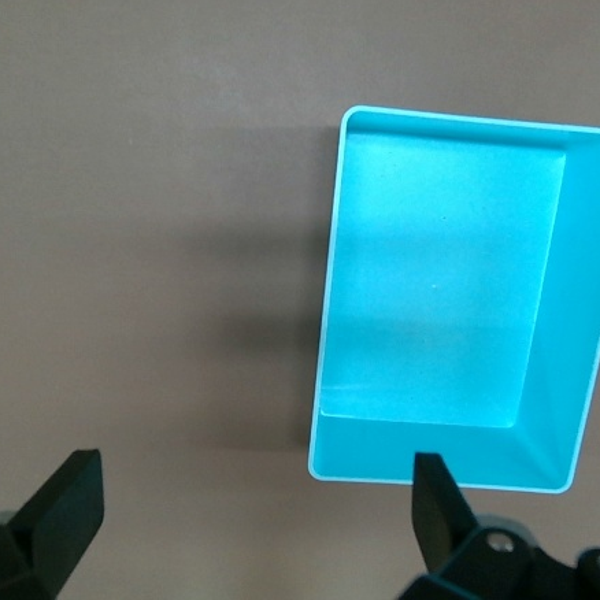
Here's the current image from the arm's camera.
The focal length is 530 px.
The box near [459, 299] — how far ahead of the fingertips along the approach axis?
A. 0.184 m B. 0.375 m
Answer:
B
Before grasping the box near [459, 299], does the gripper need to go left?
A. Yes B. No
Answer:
B
